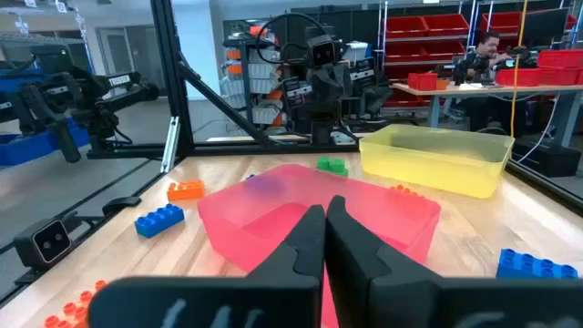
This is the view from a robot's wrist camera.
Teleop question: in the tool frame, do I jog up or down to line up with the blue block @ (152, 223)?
down
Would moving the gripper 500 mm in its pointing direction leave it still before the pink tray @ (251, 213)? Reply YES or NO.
NO
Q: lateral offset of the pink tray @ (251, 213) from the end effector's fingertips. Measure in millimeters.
75 mm left
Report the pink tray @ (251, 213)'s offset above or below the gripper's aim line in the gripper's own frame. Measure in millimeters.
173 mm down
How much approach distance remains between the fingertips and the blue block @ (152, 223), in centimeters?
27.8 cm
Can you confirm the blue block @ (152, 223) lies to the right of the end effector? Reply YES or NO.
NO
